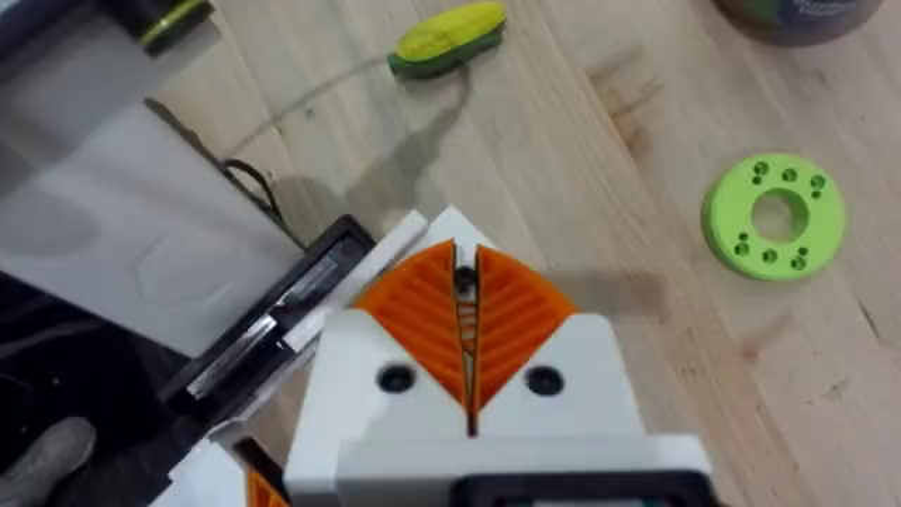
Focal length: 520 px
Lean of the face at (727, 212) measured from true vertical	87°
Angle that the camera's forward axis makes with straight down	6°
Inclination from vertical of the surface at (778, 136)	90°
